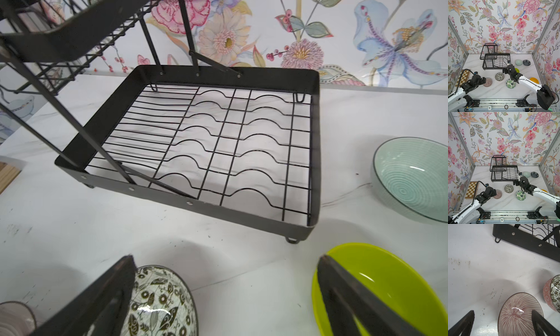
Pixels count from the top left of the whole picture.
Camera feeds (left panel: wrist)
Compute the lateral displacement of the black-and-white bowl near [162, 300] from the center of the fingertips. Roughly is fine. Say it as you would aloud. -> Left: eight centimetres.
Is the lime green bowl near [383, 279] left or right of the gripper, and by how much? Roughly is fine. Say it as you would aloud. -> Right: eighteen centimetres.
How far does the hand need to go straight ahead to be even with the lime green bowl near [383, 279]? Roughly is fine. Say it as you would aloud. -> Seven centimetres.
To point directly at the black-and-white bowl near [162, 300], which way does the arm need to shift in the wrist camera view, upward or downward? -> Down.
How far is the black-and-white bowl near [162, 300] beyond where the jaws currently end, along the gripper axis? Roughly is fine. Say it as you would aloud. -> Eight centimetres.
